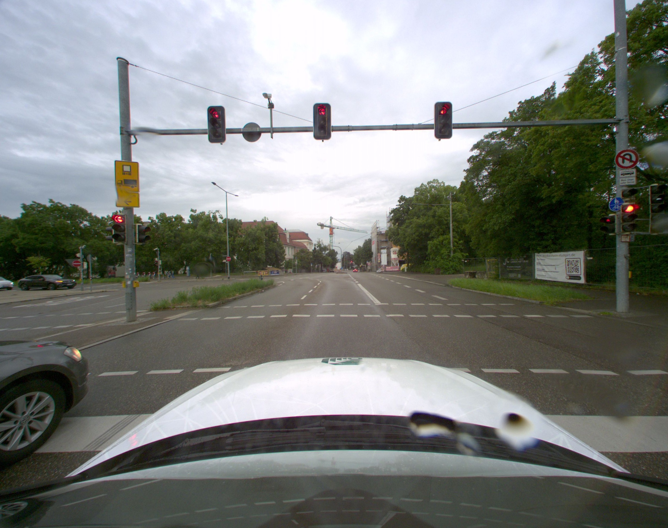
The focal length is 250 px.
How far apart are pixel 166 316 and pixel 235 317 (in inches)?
98.9

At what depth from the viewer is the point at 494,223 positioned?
15540mm

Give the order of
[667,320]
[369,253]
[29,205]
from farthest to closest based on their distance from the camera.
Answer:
[369,253] → [29,205] → [667,320]

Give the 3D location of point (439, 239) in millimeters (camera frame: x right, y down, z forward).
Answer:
(14088, -3206, 34955)

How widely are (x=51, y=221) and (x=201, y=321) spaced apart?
54988mm

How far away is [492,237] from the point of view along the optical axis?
2019 centimetres

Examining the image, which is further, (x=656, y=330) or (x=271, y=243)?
(x=271, y=243)

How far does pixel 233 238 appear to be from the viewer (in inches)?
2302

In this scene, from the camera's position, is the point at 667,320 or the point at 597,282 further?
the point at 597,282

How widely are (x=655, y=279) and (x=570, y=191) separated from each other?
5.76 metres

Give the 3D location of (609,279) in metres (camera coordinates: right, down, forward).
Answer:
(14.79, 0.89, 13.64)

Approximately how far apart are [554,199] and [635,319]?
25.8 ft

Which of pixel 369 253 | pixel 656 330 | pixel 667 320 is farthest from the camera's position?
pixel 369 253

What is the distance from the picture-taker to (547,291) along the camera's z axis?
418 inches

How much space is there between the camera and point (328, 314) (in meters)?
7.72

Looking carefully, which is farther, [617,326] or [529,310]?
[529,310]

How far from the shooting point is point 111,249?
44623 millimetres

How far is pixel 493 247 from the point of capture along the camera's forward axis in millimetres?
19281

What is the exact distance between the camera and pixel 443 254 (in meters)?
34.1

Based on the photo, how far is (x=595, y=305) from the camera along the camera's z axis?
8711 mm

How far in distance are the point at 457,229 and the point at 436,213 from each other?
3920mm

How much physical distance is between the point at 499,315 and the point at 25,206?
66189mm

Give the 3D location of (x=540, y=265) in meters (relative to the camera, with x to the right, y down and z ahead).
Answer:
(13.24, 0.22, 16.41)
